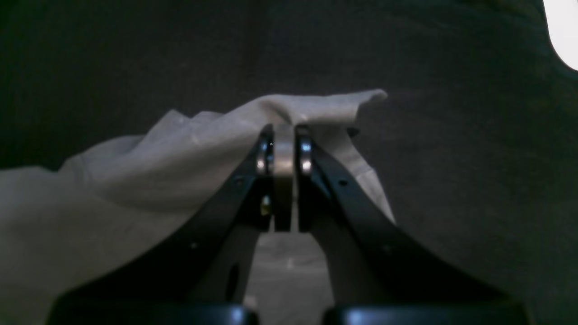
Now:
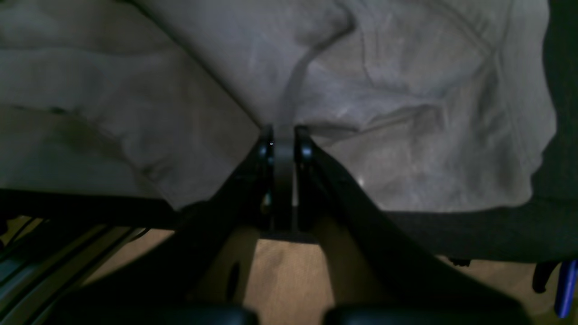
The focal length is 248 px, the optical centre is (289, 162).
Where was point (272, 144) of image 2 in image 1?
on the gripper
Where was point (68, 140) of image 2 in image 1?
out of view
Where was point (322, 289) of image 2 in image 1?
out of view
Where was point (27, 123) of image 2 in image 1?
out of view
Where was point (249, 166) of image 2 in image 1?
on the gripper
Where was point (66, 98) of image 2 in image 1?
out of view
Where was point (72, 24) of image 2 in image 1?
out of view
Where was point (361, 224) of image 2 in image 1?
on the gripper
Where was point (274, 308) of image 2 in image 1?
out of view
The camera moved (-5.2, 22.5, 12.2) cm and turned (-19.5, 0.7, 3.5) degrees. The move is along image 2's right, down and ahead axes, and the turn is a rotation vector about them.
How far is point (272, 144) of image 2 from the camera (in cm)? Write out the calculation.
Match in image 1: it moves with the camera, so can't triangulate
Depth ≈ 9.6 cm
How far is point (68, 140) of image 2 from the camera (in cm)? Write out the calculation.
Match in image 1: out of view, so can't triangulate
Depth ≈ 15.2 cm
